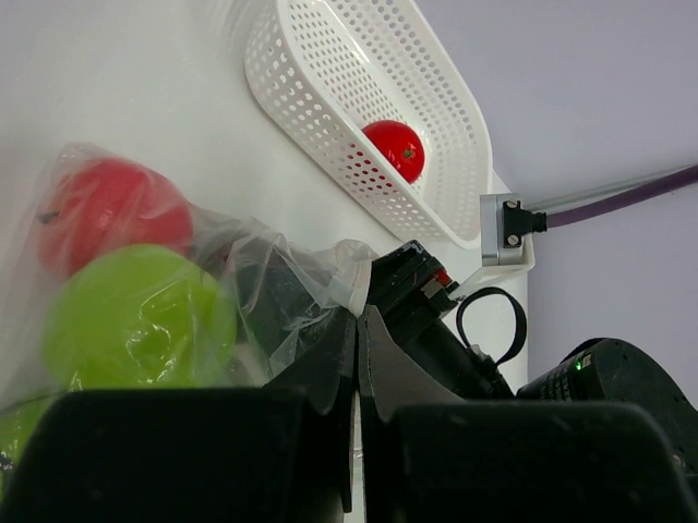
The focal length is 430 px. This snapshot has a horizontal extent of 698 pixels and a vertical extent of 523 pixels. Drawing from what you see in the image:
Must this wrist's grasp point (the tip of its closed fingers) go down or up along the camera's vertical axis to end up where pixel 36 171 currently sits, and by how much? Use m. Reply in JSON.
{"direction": "up", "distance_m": 0.073}

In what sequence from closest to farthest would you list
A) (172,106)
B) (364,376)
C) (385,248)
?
(364,376) < (172,106) < (385,248)

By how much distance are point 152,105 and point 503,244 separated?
0.269 meters

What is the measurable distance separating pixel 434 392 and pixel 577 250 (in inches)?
35.38

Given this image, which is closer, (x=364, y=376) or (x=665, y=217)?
(x=364, y=376)

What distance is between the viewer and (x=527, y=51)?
0.620m

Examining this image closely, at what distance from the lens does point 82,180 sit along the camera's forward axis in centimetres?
25.8

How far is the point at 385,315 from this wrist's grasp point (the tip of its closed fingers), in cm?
5.8

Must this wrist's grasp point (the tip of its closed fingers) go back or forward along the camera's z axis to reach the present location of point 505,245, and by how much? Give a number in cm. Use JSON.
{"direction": "forward", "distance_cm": 7.5}

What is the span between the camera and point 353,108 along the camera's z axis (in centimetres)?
50.2

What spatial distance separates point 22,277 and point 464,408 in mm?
283

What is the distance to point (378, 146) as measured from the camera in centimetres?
43.1

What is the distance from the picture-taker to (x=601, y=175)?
32.49 inches

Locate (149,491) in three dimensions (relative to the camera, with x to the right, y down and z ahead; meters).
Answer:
(-0.014, 0.016, 0.030)

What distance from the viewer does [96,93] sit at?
285 millimetres

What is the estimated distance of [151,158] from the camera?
12.06 inches

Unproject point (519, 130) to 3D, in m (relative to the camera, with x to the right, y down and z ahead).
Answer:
(0.296, -0.237, 0.759)

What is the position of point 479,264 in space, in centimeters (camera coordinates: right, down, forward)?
(20.4, 0.3, 69.8)

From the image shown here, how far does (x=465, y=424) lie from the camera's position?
0.107ft

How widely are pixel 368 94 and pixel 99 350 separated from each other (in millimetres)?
435

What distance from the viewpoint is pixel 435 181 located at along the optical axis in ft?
1.981

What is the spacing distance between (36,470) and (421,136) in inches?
24.59

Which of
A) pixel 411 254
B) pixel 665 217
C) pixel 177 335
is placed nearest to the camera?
pixel 411 254

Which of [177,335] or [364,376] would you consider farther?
[177,335]

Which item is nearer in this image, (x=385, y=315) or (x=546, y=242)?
(x=385, y=315)

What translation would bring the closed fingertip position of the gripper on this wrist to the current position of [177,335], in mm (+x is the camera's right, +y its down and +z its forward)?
(-96, 20, 77)

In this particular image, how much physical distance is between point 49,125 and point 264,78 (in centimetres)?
16.6
